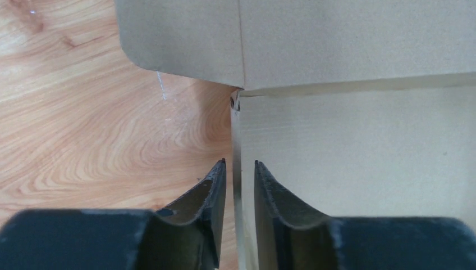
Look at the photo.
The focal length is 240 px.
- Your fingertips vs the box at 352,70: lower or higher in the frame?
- In the frame, the fingertips appear lower than the box at 352,70.
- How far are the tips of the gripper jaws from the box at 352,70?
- Looks like 8.5 cm.
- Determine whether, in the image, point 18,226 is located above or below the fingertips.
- Point 18,226 appears below the fingertips in the image.
